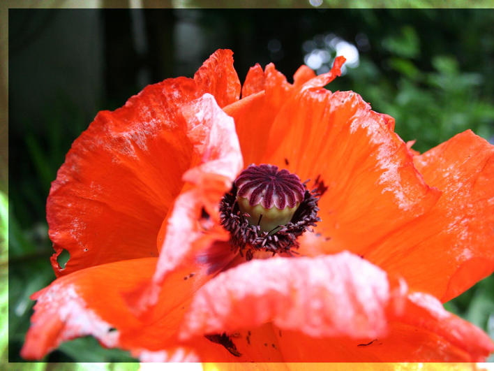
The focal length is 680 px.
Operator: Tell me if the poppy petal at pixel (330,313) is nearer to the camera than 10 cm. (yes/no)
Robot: No
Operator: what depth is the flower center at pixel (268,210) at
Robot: ~21.8 cm
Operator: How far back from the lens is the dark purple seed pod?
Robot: ~21.4 cm
